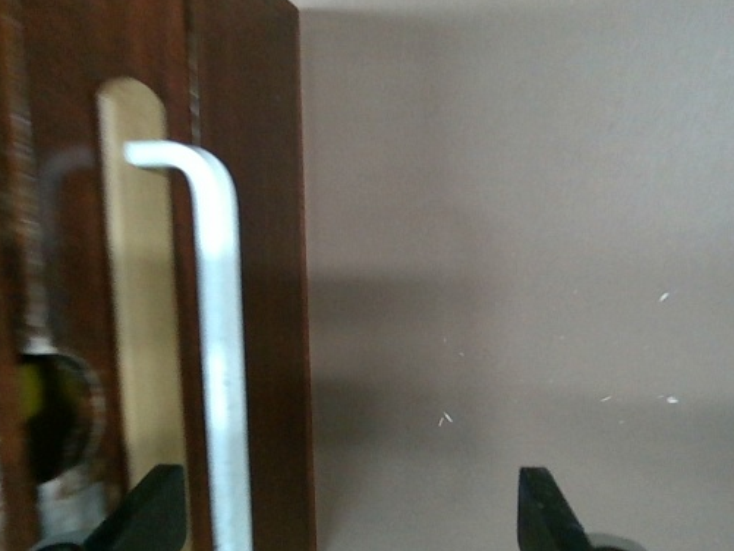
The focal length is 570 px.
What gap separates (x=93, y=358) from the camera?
0.180 m

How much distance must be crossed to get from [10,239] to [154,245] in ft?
0.186

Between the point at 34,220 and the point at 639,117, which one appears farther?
the point at 639,117

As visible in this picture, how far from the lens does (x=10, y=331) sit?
154 millimetres

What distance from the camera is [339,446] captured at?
354 mm

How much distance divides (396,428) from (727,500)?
18.1 cm

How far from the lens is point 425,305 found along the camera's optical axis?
32.6cm

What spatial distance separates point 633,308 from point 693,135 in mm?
91

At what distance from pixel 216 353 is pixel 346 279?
0.156 meters

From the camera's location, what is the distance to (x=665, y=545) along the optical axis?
0.984ft

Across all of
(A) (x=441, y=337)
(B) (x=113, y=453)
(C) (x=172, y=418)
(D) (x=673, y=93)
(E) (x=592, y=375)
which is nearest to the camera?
(B) (x=113, y=453)

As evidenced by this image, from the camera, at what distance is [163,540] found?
0.137 m

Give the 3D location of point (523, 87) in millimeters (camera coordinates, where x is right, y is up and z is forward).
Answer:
(83, 99, 296)

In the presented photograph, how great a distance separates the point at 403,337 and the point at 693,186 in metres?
0.172

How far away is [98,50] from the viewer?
0.182 m

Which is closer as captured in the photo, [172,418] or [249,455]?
[172,418]

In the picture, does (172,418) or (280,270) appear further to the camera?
(280,270)

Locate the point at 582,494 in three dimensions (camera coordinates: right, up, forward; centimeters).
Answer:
(12.1, -12.3, 31.1)

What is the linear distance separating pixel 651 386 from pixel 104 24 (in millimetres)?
293

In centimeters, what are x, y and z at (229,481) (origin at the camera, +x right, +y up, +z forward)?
(-4.7, -7.0, 19.4)

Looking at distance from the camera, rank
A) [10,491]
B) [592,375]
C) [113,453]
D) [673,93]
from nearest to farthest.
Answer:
[10,491] → [113,453] → [673,93] → [592,375]

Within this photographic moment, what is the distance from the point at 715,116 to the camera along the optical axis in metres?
0.270

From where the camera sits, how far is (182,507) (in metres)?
0.151
